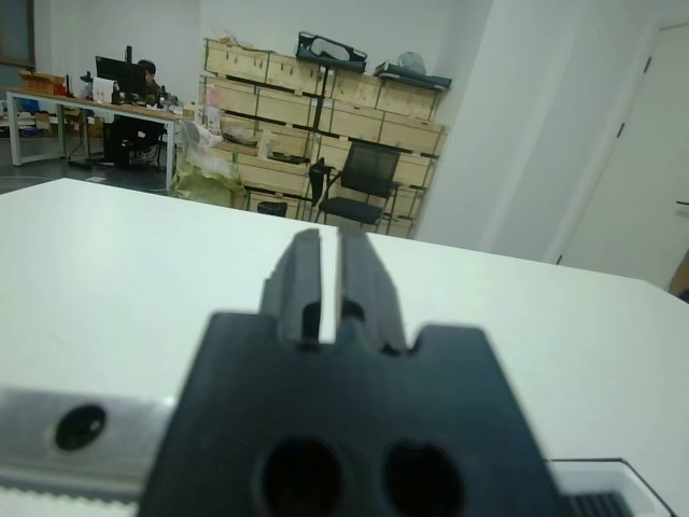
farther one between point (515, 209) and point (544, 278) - Point (515, 209)
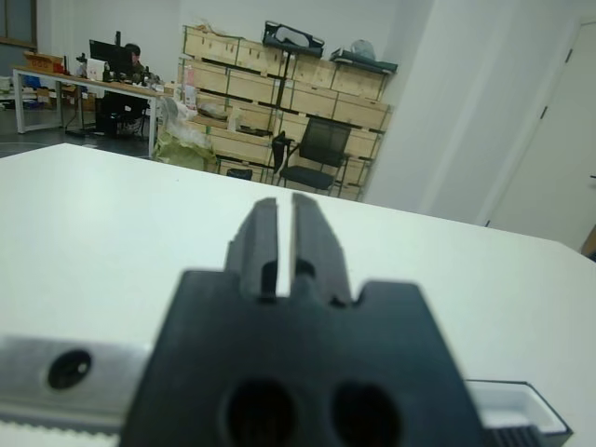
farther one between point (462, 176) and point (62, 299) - Point (462, 176)
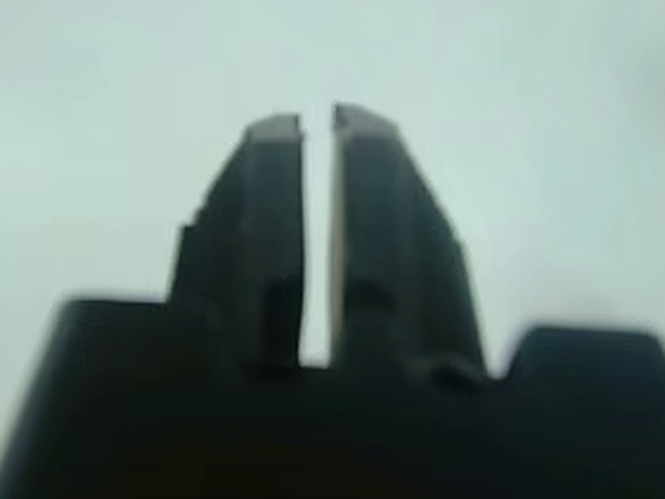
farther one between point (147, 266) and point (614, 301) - Point (147, 266)
